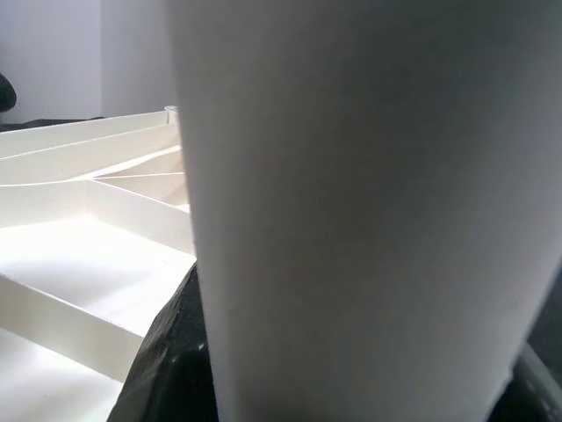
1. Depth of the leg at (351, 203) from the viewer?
~0.055 metres
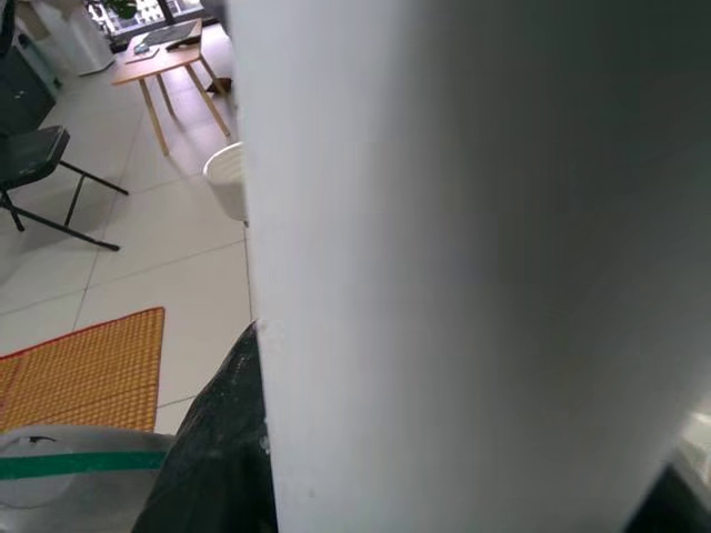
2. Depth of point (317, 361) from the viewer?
~0.061 metres
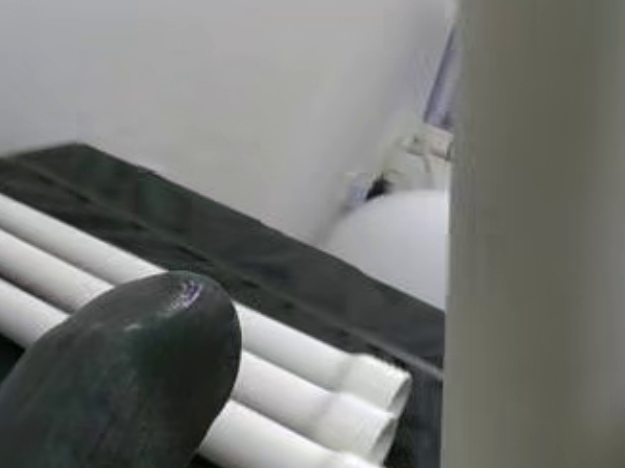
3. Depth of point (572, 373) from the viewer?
~0.083 metres
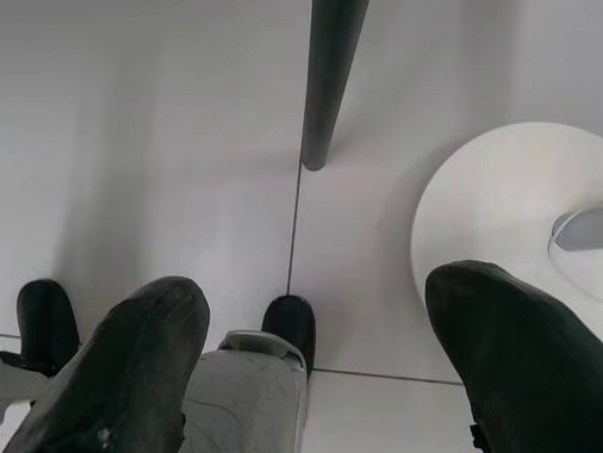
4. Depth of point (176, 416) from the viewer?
~0.081 metres
